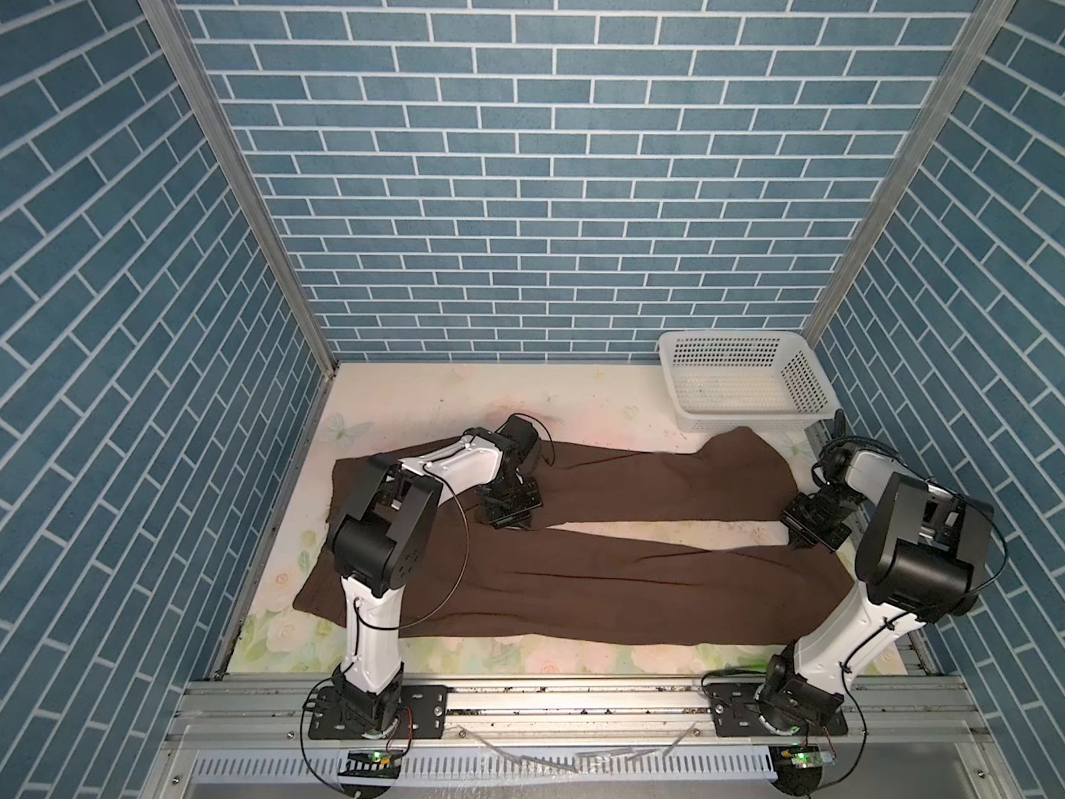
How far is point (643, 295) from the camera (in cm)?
111.3
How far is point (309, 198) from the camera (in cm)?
93.8
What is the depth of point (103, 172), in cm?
62.1
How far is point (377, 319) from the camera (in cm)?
117.3
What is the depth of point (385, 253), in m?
1.03
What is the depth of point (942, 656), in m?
0.83
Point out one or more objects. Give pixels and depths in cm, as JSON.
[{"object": "white plastic basket", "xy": [715, 381], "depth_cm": 119.9}, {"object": "white slotted cable duct", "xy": [598, 764], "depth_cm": 71.7}]
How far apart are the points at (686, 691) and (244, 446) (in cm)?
89.1
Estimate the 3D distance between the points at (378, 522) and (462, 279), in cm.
67.2
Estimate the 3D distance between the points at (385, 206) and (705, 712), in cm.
104.4
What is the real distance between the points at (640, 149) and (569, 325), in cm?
42.0
